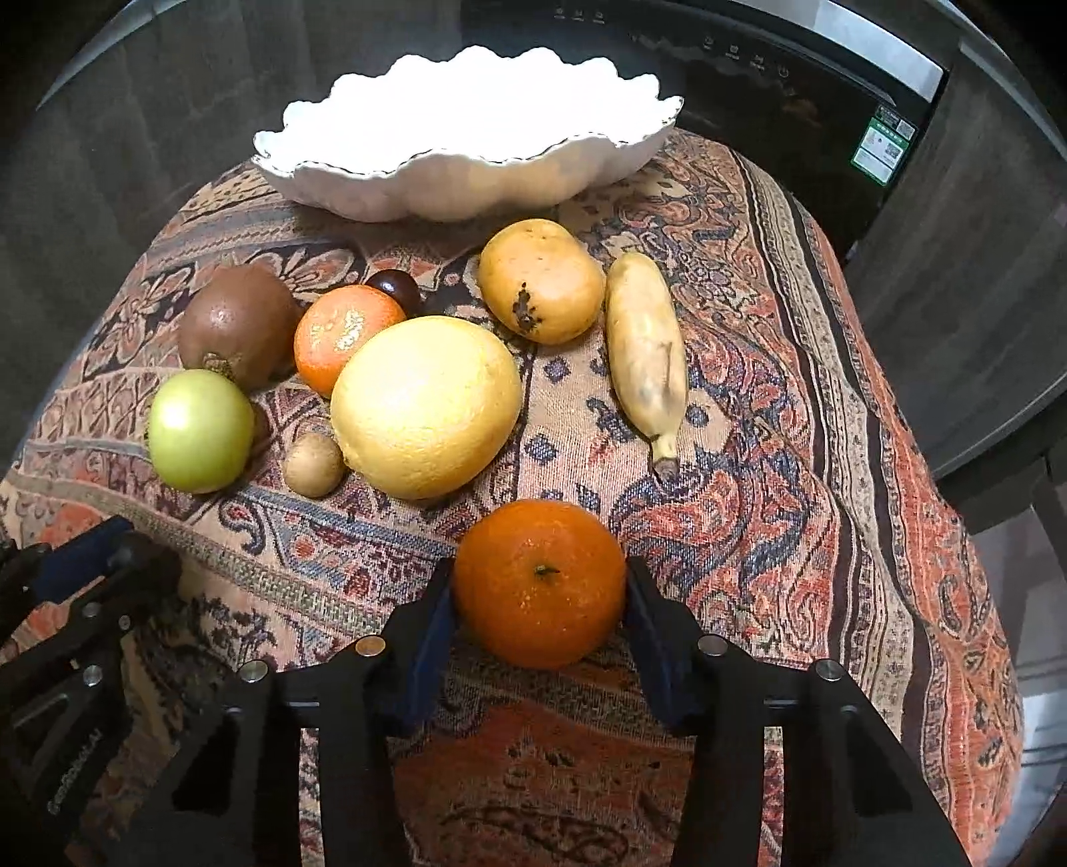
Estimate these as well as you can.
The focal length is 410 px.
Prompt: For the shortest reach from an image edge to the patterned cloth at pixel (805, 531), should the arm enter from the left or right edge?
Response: Right

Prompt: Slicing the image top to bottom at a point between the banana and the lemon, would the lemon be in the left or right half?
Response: Left

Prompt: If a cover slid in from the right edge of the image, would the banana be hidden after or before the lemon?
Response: Before

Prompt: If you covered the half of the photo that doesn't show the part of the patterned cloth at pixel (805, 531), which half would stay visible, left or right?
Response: Right

